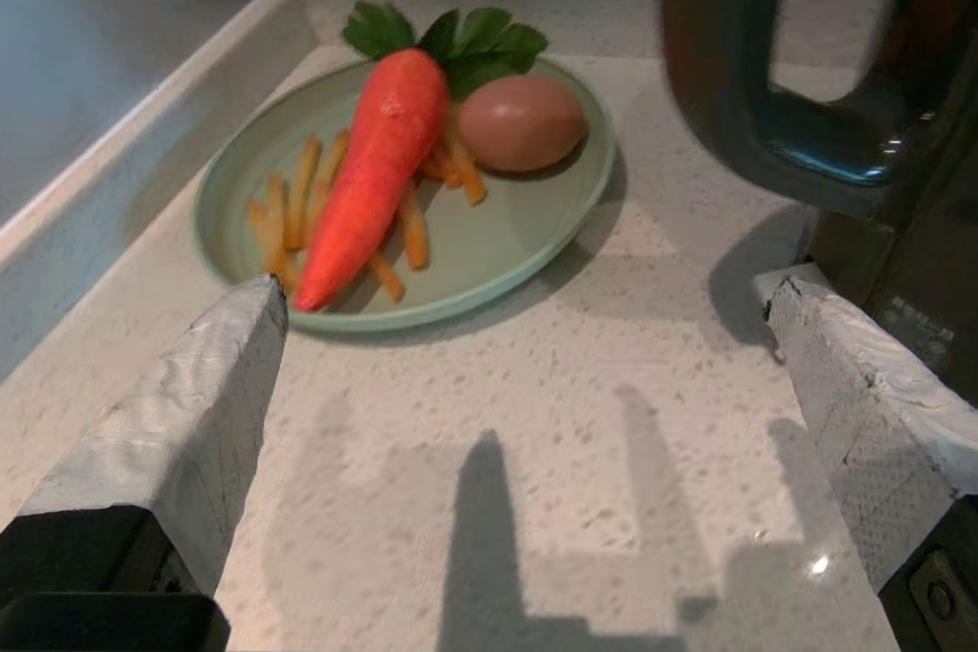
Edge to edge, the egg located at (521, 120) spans 5.9 cm.
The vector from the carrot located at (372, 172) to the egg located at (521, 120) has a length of 7.3 cm.
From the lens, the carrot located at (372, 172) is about 28.1 cm away.
